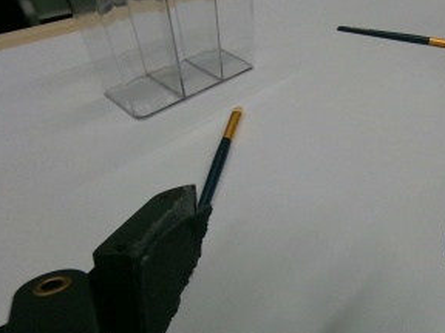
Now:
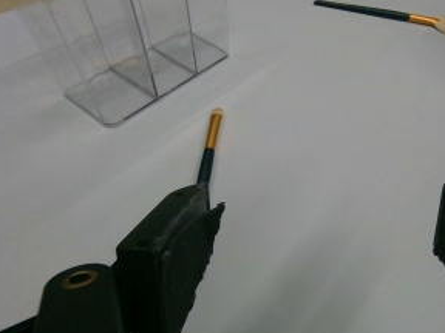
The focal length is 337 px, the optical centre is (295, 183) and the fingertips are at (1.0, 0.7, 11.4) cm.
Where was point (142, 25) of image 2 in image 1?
[179, 43]
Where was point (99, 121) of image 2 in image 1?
[131, 114]
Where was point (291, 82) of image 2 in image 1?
[310, 90]
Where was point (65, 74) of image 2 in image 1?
[108, 78]
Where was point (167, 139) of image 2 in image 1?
[189, 132]
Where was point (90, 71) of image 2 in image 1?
[129, 76]
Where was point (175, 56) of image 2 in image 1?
[205, 66]
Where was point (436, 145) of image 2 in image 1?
out of view
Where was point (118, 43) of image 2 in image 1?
[156, 56]
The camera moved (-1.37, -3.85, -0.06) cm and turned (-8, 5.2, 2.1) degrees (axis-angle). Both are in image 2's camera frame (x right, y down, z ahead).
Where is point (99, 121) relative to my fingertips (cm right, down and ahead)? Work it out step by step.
Match in image 1: (131, 114)
Lens distortion: small
With the camera's turn undone = (131, 114) rotated by (8, -5.2, -2.1) degrees = (80, 65)
Shift in y = 65 - 121 = -56 px
Pixels from centre = 65 - 183 = -118 px
Depth = (focal length × move down - pixels from centre × move ahead) / shift = (337 × (-3.85) - (-118) × (-0.06)) / (-56) = (-1297.45 - 7.08) / (-56) = -1304.53 / (-56) = 23.3 cm
Right of the camera = (x - centre x) × depth / focal length = (99 - 295) × 23.3 / 337 = -13.6 cm
Down from the camera = (y - centre y) × depth / focal length = (121 - 183) × 23.3 / 337 = -4.3 cm
Offset = (right, down, depth) - fingertips = (-13.6, -4.3, 23.3) - (1.0, 0.7, 11.4) = (-14.6, -5.0, 11.9) cm
Between the fingers? no
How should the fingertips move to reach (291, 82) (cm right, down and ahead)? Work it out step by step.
Match in image 1: (310, 90)
Lens distortion: small
With the camera's turn undone = (310, 90) rotated by (8, -5.2, -2.1) degrees = (275, 37)
Shift in y = 37 - 82 = -45 px
Pixels from centre = 37 - 183 = -146 px
Depth = (focal length × move down - pixels from centre × move ahead) / shift = (337 × (-3.85) - (-146) × (-0.06)) / (-45) = (-1297.45 - 8.76) / (-45) = -1306.21 / (-45) = 29.0 cm
Right of the camera = (x - centre x) × depth / focal length = (291 - 295) × 29.0 / 337 = -0.3 cm
Down from the camera = (y - centre y) × depth / focal length = (82 - 183) × 29.0 / 337 = -8.7 cm
Offset = (right, down, depth) - fingertips = (-0.3, -8.7, 29.0) - (1.0, 0.7, 11.4) = (-1.3, -9.4, 17.6) cm
Between the fingers? no
